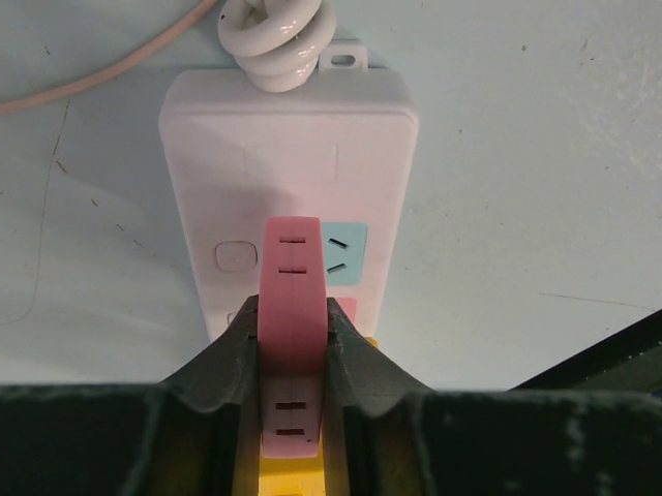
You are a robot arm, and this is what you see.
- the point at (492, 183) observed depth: 189 mm.
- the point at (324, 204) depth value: 150 mm.
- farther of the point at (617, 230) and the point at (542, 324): The point at (542, 324).
